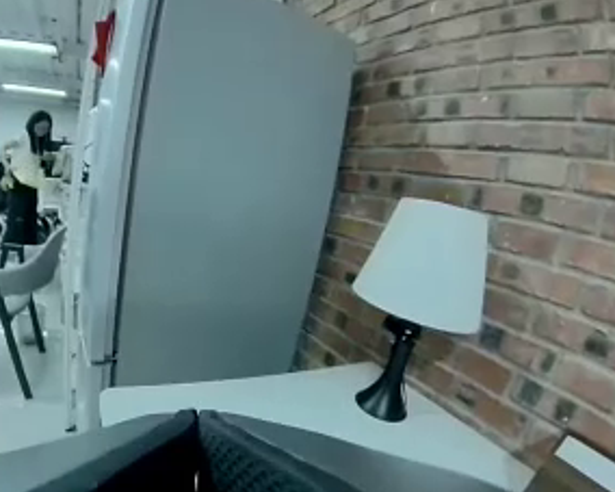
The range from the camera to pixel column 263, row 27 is 61.3 cm.
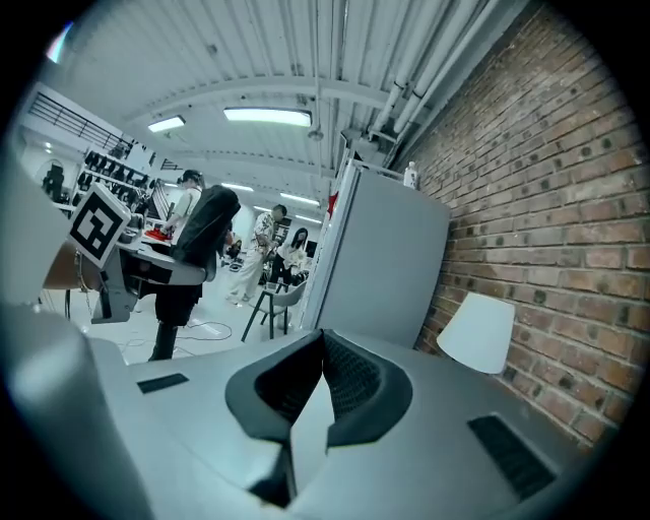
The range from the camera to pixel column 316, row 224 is 416.6 cm.
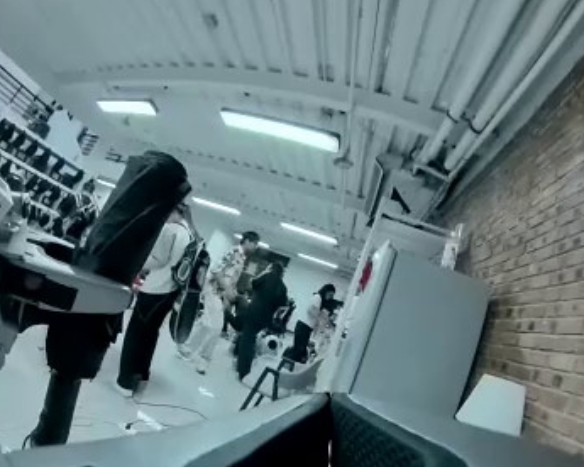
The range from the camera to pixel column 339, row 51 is 171.4 cm.
